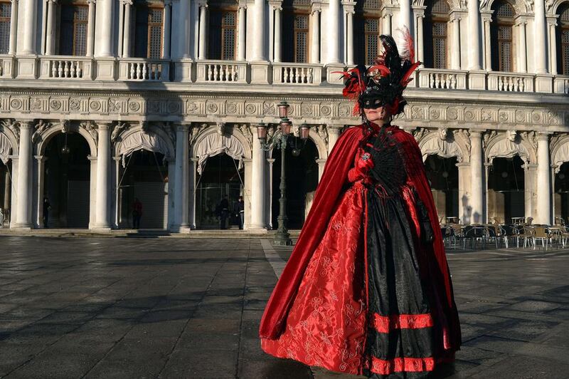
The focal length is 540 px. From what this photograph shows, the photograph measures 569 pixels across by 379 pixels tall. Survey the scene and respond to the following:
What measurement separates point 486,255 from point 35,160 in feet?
49.8

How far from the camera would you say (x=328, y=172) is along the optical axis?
11.1 ft

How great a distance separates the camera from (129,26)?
20062 mm

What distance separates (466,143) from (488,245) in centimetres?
466

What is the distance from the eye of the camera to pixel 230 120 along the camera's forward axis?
19.2m

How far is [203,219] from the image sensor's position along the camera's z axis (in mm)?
22062

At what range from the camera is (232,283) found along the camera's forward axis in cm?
691

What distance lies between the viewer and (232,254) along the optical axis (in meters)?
11.7

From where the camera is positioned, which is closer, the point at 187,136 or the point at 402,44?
the point at 402,44

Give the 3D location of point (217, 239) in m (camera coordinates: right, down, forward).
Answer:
(-2.20, 1.66, 17.80)

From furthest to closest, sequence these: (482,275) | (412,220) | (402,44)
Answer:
(482,275), (402,44), (412,220)

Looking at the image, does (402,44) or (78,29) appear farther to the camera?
(78,29)

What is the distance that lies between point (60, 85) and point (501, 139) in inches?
642

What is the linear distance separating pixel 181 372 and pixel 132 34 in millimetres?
19171

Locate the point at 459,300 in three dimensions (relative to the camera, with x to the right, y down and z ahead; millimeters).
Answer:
(1893, 1207, 5836)

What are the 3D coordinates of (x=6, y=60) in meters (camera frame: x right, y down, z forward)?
(-9.88, -4.55, 19.09)

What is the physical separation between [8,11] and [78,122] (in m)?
5.30

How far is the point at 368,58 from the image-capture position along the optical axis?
21188 mm

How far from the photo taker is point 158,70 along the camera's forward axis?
19.4 m

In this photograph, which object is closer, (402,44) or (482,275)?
(402,44)

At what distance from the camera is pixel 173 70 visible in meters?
19.5

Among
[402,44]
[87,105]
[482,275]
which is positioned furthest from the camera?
[87,105]

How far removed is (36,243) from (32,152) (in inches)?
222
